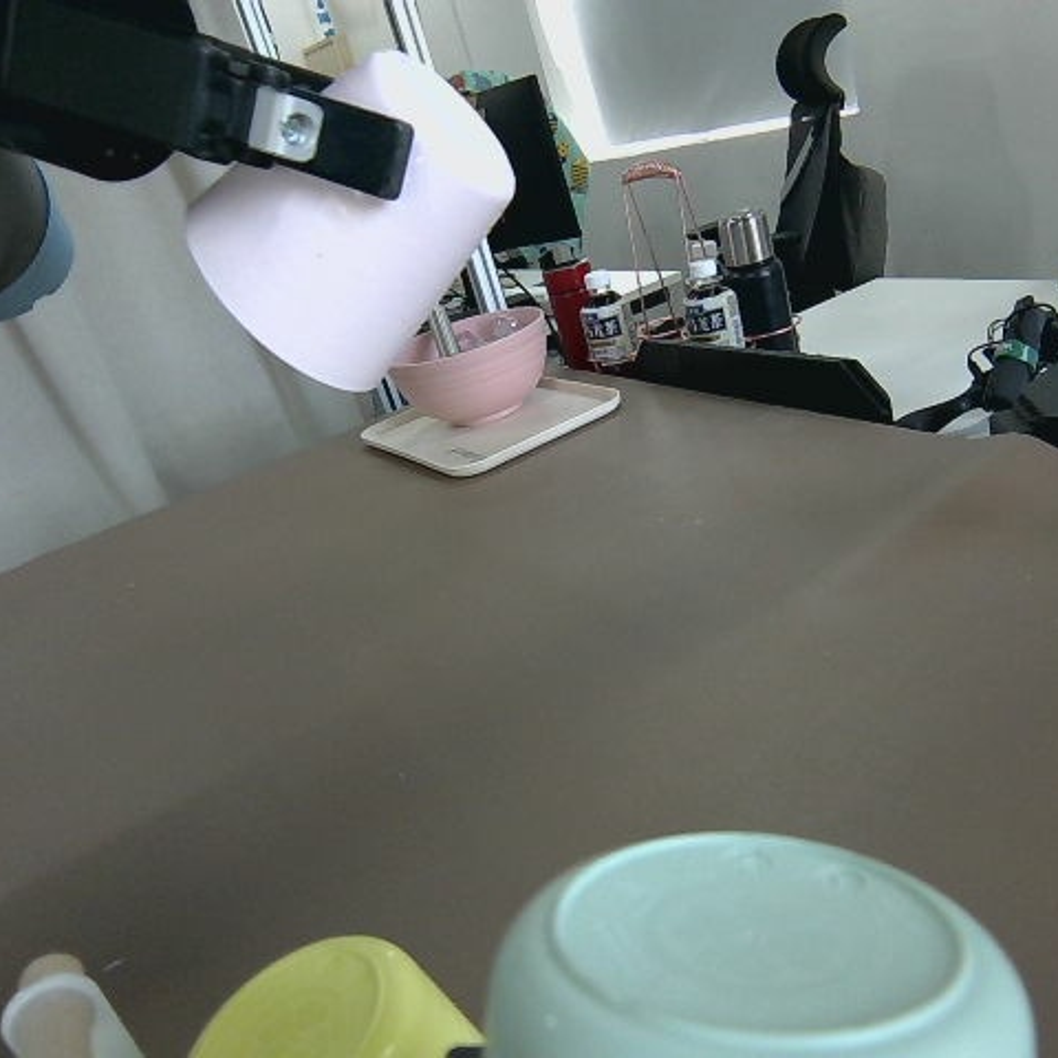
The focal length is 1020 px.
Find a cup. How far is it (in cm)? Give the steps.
Position in the image: (327, 270)
Edge pixels: (249, 330), (470, 109)
Apparent span = sqrt((470 - 249)**2 + (330 - 109)**2) = 313 px
Physical span ~ 10.8 cm
Depth = focal length * physical span / apparent span = 1020 * 10.8 / 313 = 35.2 cm
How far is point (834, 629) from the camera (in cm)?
60.8
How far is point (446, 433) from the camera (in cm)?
119.0
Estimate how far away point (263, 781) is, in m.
0.62
